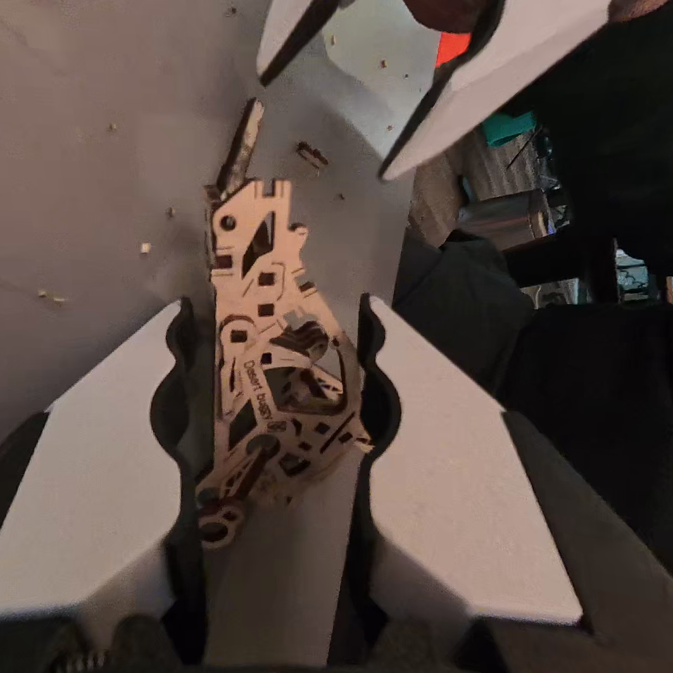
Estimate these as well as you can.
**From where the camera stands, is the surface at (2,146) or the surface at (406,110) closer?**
the surface at (2,146)

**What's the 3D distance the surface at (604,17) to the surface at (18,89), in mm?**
about 141 mm

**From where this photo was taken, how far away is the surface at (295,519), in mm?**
about 193 mm

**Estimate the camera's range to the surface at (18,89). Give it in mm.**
about 112 mm

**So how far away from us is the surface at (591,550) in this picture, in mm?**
about 72 mm

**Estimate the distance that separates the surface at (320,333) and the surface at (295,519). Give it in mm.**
about 96 mm

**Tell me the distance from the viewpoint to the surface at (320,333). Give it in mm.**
about 129 mm

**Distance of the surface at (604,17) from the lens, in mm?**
about 136 mm

